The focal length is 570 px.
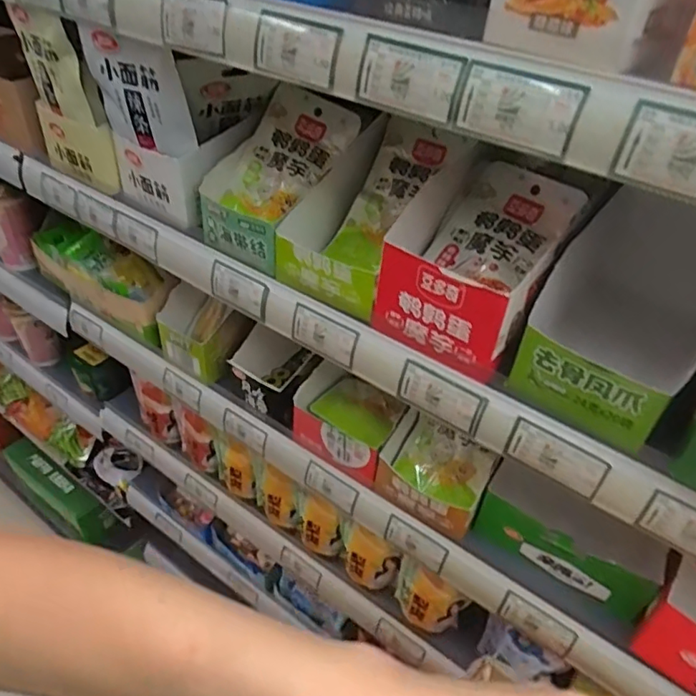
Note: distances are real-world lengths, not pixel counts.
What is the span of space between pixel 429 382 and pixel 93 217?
398mm

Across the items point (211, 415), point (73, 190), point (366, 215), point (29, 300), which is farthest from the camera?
point (29, 300)

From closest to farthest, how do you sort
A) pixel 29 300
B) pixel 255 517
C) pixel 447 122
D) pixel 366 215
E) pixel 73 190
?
1. pixel 447 122
2. pixel 366 215
3. pixel 73 190
4. pixel 255 517
5. pixel 29 300

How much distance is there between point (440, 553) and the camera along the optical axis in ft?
1.72

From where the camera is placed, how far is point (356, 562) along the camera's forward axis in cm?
64.7

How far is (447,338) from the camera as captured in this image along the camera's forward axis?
39.7 centimetres

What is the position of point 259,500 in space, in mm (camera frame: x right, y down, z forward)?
(-113, 194, 728)

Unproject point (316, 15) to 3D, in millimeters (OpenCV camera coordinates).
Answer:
(-20, -210, 361)

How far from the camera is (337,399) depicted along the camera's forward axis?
0.59 m

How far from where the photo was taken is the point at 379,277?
0.41 meters

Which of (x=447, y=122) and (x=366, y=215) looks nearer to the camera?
(x=447, y=122)

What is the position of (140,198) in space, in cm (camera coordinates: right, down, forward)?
(-20.1, -14.5, 55.3)

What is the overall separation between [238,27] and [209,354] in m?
0.34

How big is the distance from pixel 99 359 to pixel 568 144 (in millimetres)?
791

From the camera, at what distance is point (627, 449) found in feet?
1.16

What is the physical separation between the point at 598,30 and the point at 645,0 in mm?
21

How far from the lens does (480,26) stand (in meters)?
0.31

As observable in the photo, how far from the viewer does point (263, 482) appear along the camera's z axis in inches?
27.61

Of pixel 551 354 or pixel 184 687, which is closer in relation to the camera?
pixel 184 687

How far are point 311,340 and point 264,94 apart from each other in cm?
22.7

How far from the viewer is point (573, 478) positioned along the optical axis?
37.2 centimetres

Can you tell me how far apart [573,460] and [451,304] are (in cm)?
12.8

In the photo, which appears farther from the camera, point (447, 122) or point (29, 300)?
point (29, 300)
